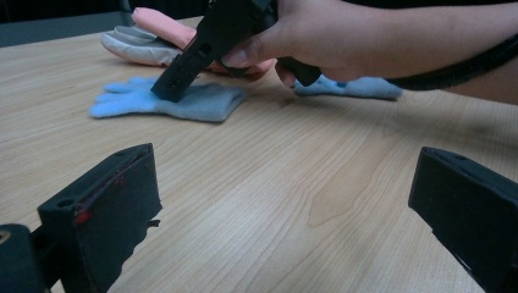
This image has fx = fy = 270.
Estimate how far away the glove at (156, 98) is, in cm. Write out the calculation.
Physical size ≈ 14.0 cm
Edge pixels: (97, 96), (241, 102)
Size in the image = √((241 - 97)² + (102 - 96)²) = 144 px
Depth = focal length × physical size / size in the image = 270 × 14.0 / 144 = 26.2 cm
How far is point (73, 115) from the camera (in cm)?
23.5
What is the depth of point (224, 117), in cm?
23.6
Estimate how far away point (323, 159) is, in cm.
20.4
